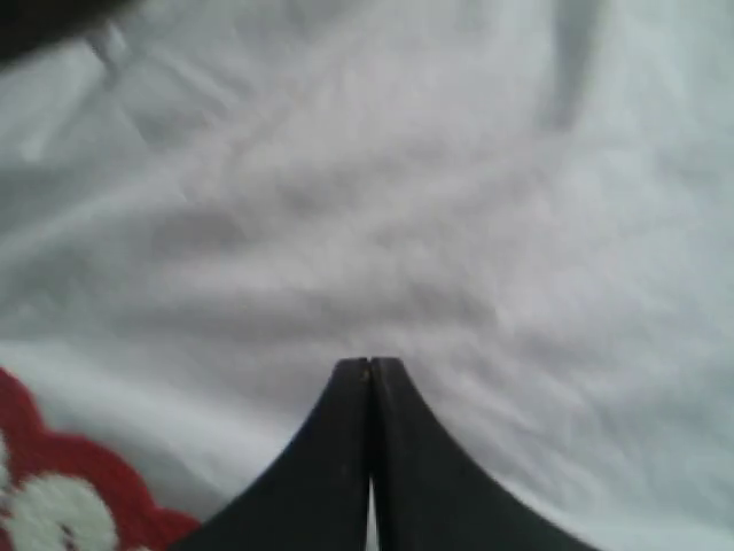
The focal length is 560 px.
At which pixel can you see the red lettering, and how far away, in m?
[69, 495], 0.156 m

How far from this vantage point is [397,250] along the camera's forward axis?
7.00 inches

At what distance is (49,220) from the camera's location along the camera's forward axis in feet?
0.577

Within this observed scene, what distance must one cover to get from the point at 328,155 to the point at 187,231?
0.051 m

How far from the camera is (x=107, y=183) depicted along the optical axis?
0.590 ft

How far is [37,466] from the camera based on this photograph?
158 mm

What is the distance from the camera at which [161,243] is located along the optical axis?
0.176 meters

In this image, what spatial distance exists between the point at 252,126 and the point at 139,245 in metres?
0.052

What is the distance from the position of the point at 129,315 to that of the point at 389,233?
0.272ft

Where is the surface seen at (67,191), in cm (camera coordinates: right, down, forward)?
(-9.3, -1.8, 17.8)

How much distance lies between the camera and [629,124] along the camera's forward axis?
0.197 metres

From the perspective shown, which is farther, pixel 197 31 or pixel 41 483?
pixel 197 31

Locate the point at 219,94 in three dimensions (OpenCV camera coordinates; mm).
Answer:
(-49, -52, 190)

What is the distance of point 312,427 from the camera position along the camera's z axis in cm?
8.8

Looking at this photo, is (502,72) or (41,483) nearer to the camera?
(41,483)

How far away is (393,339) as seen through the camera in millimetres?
170

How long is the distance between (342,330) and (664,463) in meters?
0.104
